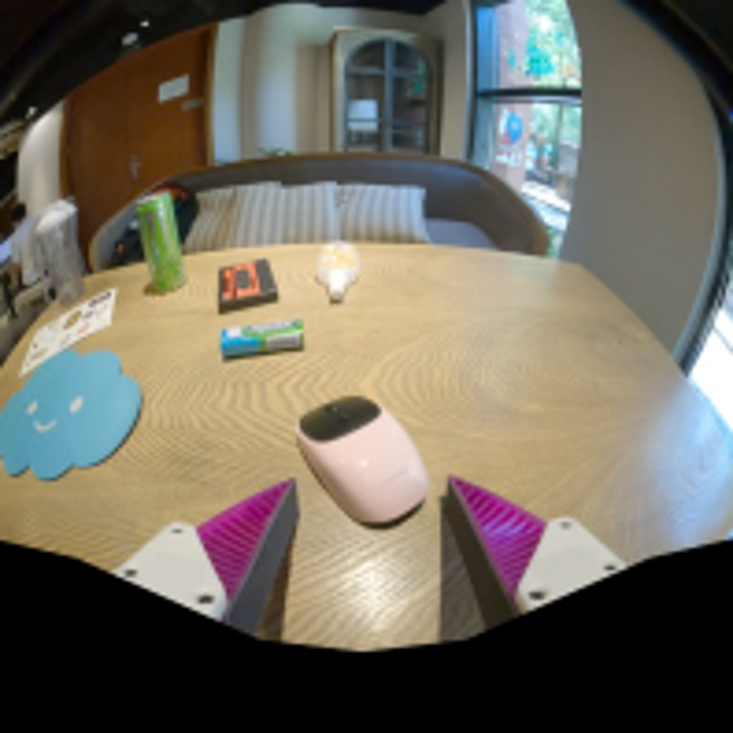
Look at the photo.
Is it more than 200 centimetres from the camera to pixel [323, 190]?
no
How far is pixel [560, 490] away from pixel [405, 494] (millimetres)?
~127 millimetres
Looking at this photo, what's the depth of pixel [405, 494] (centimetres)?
~18.9 centimetres
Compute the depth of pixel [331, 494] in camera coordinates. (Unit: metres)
~0.203 metres
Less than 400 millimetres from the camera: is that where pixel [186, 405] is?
yes
